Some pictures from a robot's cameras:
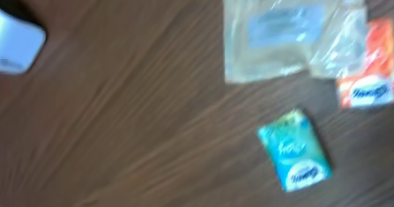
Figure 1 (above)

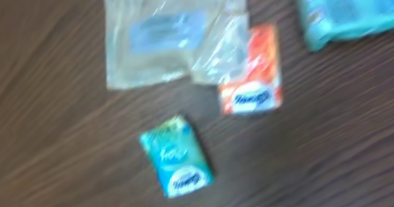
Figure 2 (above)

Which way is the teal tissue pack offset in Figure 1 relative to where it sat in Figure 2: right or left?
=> Right
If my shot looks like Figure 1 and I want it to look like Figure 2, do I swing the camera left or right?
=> Right
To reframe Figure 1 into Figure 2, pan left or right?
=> Right
